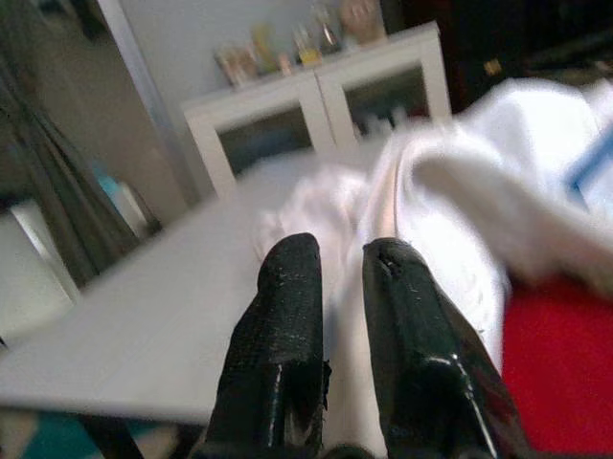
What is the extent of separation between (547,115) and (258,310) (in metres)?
0.27

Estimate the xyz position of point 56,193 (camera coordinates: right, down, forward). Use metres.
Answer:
(-0.778, -0.115, 1.171)

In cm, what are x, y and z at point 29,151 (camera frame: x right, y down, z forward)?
(-83.0, -23.5, 113.0)

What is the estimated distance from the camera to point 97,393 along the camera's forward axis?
0.29 meters

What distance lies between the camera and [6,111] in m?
1.10

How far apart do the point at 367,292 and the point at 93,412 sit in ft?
0.88

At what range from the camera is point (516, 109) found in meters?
0.26

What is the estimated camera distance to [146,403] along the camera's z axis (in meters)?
0.26

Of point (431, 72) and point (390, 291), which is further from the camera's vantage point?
point (431, 72)

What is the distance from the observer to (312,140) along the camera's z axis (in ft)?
3.57

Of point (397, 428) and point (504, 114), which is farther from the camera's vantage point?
point (504, 114)

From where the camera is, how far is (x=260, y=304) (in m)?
0.07

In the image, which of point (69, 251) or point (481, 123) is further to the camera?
point (69, 251)

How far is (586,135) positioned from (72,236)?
4.375ft

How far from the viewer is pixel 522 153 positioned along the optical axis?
0.756 ft

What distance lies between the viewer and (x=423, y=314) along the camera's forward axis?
0.212 ft

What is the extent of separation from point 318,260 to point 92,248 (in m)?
1.34

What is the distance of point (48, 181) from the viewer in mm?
1157

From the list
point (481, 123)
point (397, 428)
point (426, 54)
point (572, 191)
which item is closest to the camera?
point (397, 428)

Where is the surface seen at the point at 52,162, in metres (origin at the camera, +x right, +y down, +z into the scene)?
(-0.775, -0.207, 1.149)

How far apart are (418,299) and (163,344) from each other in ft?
0.98

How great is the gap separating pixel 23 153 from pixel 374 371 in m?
1.39

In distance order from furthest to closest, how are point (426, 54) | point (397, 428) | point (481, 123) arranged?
point (426, 54) > point (481, 123) > point (397, 428)
